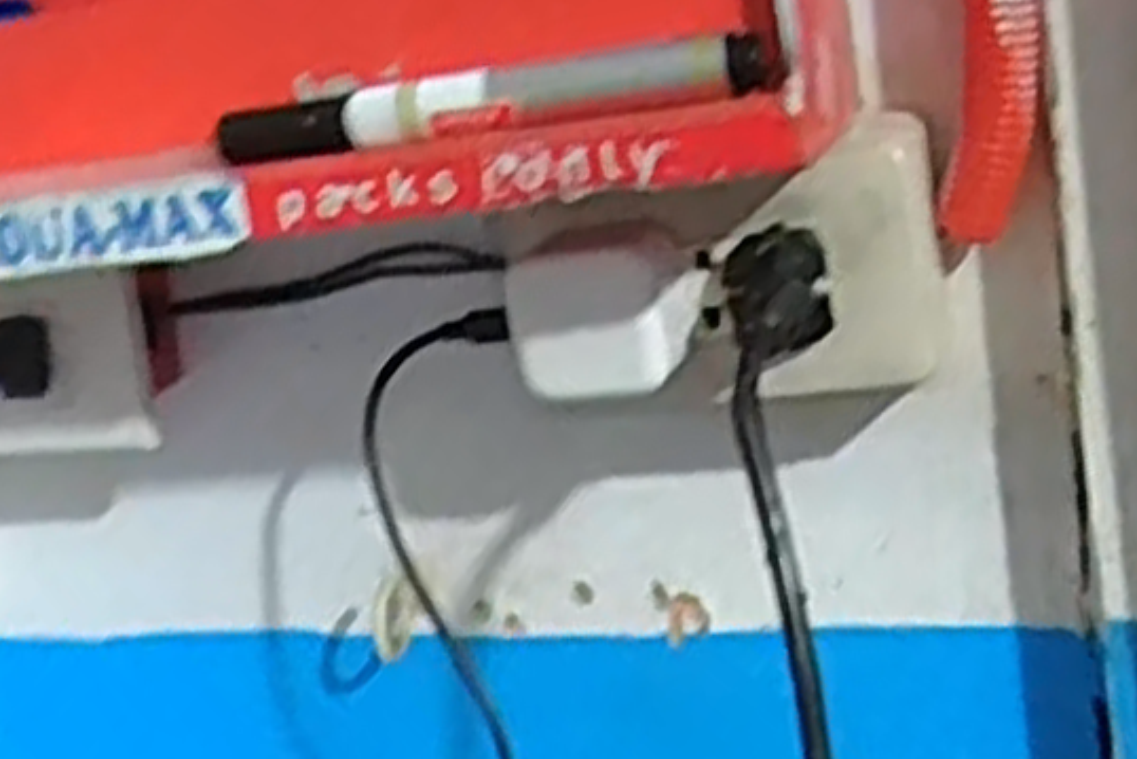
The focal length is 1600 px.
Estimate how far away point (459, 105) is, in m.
0.386
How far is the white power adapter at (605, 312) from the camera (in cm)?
45.5
